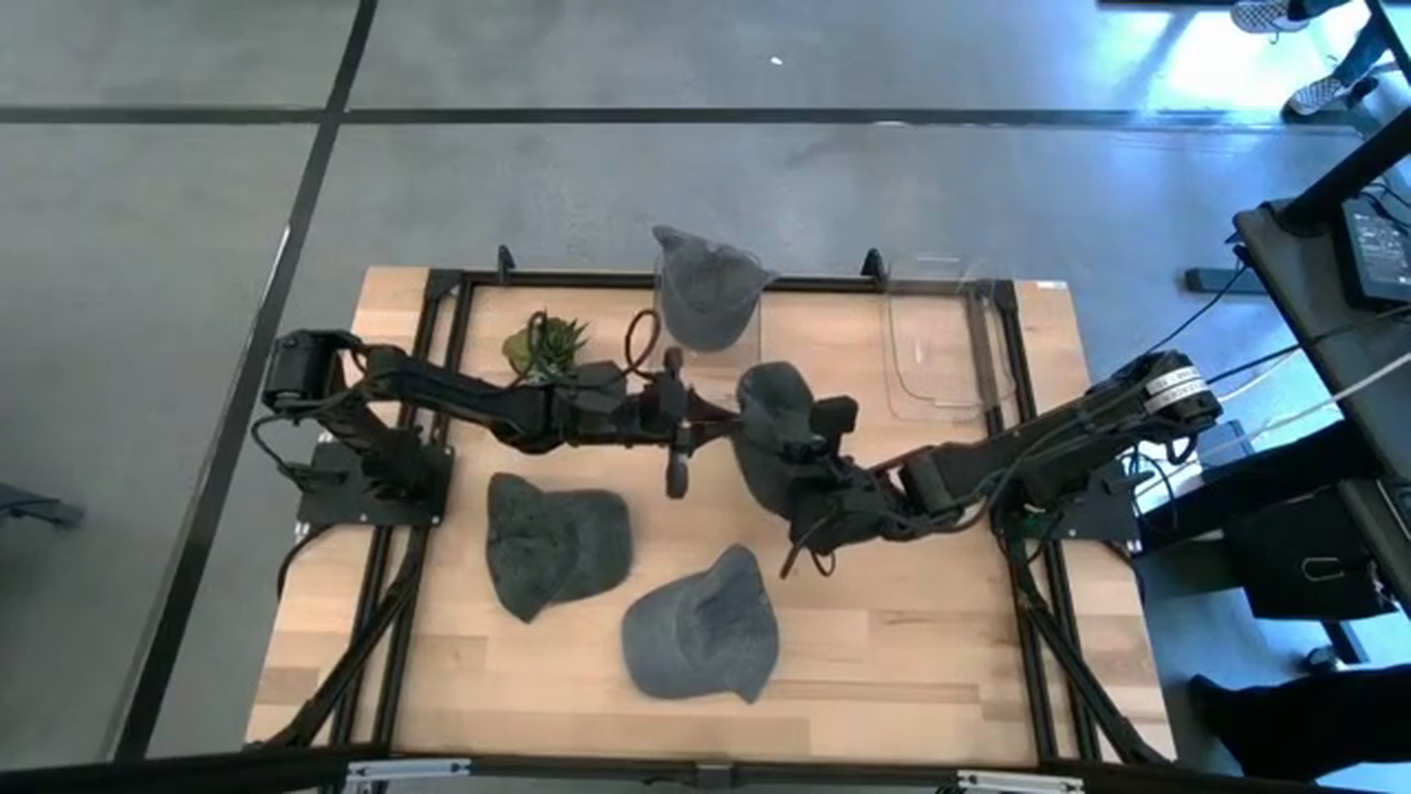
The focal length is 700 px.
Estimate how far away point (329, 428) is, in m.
0.786
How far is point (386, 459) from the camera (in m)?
0.885
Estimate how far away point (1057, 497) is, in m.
0.895
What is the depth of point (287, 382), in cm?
67.4
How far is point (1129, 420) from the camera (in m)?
0.645
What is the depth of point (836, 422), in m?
0.807
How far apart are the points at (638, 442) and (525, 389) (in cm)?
14.5
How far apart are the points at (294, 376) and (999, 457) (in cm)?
69.2
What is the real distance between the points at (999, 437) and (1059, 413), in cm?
5.8
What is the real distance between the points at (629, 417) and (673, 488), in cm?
9.8
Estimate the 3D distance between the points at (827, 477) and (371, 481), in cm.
58.7
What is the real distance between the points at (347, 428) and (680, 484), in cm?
37.9
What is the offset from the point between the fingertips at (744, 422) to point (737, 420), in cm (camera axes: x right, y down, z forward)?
-0.8, -0.3, -0.1
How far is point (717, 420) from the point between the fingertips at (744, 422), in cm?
3.3
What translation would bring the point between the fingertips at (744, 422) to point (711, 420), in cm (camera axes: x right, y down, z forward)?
-4.1, -0.3, 0.6
